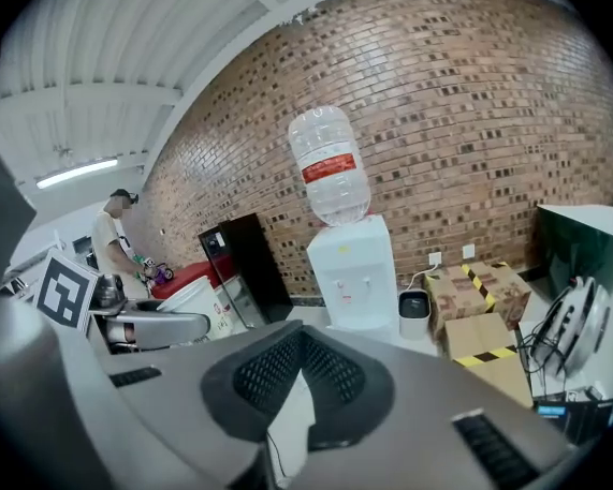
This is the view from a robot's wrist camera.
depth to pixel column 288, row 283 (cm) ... 155
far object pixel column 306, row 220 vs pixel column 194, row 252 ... pixel column 194, row 252
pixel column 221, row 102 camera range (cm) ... 103
